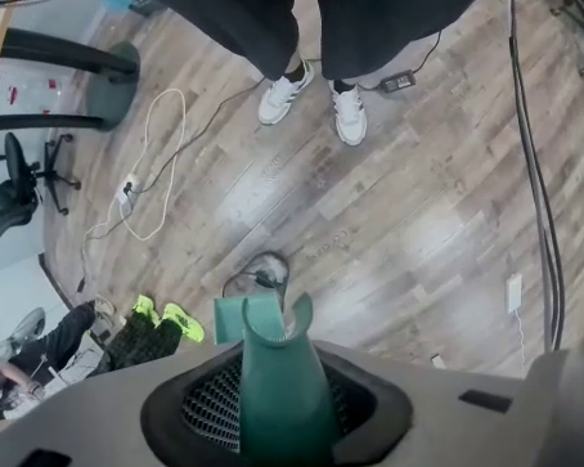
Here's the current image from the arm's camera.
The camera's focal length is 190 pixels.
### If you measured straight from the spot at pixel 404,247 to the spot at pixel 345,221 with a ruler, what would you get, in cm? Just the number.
28.3

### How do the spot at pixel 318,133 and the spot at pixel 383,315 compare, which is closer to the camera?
spot at pixel 318,133

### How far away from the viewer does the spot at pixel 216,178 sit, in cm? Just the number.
80.4

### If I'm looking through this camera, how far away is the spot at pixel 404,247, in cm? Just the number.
77.8

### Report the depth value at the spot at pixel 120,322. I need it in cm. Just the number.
128.2

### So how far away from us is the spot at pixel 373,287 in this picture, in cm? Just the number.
84.5

